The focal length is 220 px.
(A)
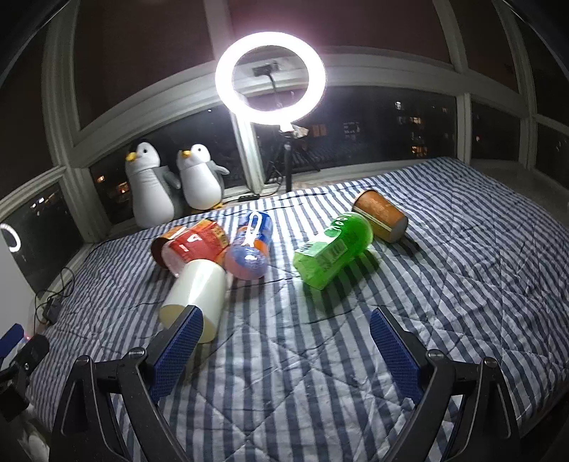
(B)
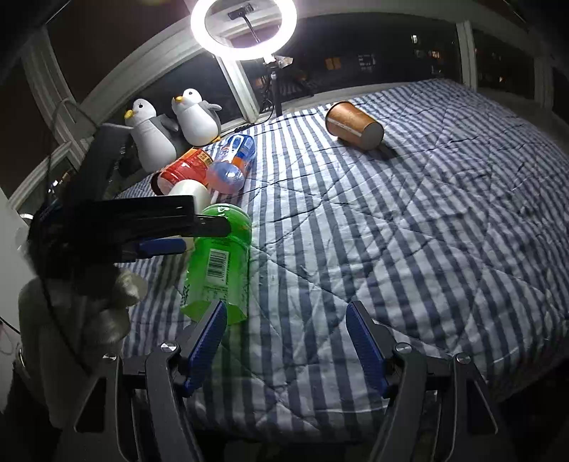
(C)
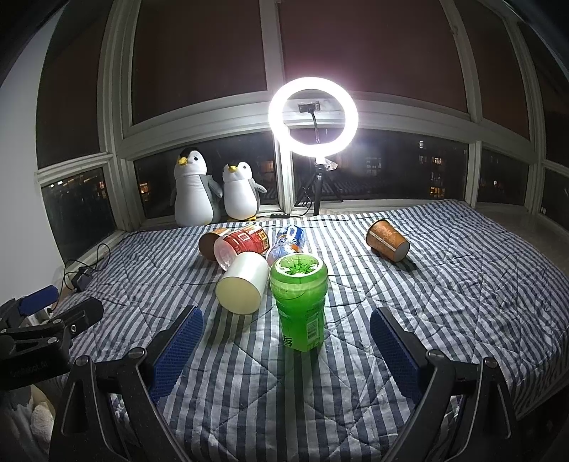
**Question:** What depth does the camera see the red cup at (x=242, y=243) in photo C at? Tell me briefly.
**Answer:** 42.4 centimetres.

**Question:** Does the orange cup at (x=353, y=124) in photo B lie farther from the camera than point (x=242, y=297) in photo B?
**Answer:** Yes.

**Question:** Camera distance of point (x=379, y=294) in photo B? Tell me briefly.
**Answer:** Looks like 18.0 centimetres.

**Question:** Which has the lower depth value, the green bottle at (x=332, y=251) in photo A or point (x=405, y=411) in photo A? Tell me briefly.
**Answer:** That would be point (x=405, y=411) in photo A.

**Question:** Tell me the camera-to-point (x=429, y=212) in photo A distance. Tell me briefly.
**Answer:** 39.0 centimetres, roughly.

